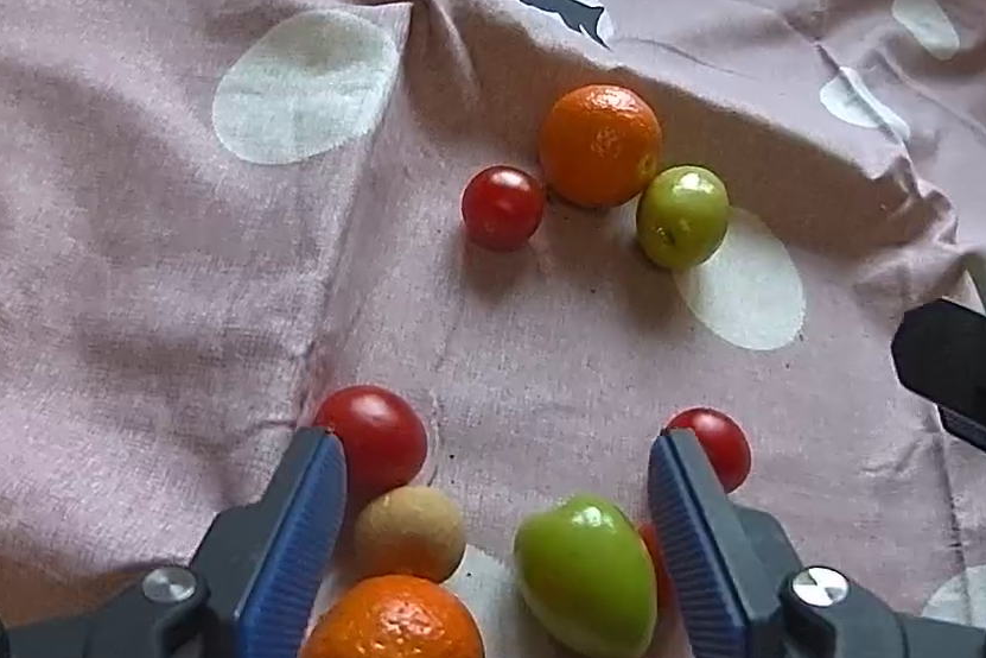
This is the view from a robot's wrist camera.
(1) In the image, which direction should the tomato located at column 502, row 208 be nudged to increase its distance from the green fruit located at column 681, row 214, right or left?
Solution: left
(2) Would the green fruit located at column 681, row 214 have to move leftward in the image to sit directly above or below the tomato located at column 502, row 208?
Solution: yes
